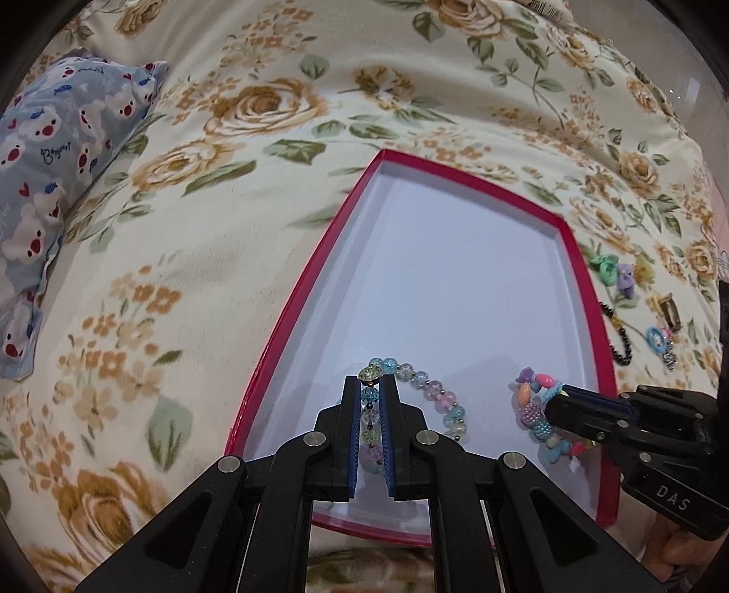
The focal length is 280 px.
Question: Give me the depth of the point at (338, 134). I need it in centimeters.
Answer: 32.9 cm.

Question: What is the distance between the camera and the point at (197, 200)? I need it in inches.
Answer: 9.4 in.

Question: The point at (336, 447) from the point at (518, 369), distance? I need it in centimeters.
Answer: 14.0 cm.

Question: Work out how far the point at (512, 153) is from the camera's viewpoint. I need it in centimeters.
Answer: 35.9 cm.

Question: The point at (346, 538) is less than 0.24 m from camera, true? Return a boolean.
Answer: True

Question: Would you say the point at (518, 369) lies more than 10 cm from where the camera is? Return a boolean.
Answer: True

